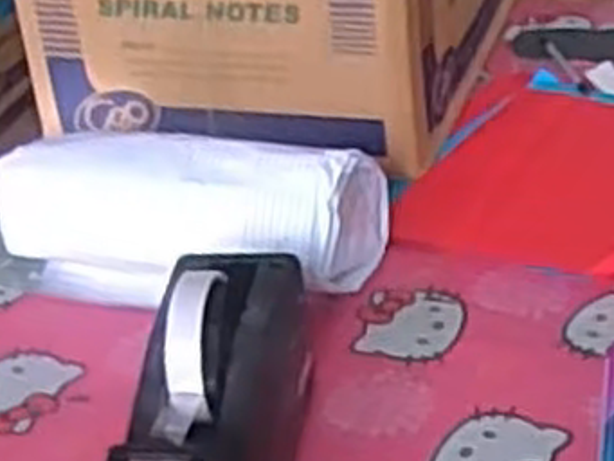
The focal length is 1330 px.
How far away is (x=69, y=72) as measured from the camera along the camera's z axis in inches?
45.45

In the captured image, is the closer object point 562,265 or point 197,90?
point 562,265

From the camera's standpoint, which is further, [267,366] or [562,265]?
[562,265]

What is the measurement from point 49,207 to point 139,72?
179 millimetres

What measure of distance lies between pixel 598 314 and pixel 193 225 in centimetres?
28.5

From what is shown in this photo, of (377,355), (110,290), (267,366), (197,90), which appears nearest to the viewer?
(267,366)

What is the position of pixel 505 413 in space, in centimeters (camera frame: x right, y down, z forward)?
(12.1, 11.1, 80.6)

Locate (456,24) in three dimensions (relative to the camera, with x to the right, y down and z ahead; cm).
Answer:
(12.9, -17.8, 113.1)

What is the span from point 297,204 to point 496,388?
0.179m

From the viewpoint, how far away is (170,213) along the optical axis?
0.938 m

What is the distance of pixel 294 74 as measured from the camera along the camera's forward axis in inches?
41.75

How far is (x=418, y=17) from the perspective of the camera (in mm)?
1032

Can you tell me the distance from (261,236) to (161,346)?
7.37 inches

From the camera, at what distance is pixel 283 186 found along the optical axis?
898mm

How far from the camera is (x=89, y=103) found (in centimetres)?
113.7

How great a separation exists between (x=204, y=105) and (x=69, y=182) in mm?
178

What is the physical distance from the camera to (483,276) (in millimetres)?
935

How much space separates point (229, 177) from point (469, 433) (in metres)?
0.255

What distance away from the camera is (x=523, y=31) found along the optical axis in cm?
133.1

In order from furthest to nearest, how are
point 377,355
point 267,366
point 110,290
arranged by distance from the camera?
1. point 110,290
2. point 377,355
3. point 267,366

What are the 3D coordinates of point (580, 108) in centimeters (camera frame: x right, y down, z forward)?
(24.1, -10.7, 115.0)

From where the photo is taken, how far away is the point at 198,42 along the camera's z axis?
3.522 ft
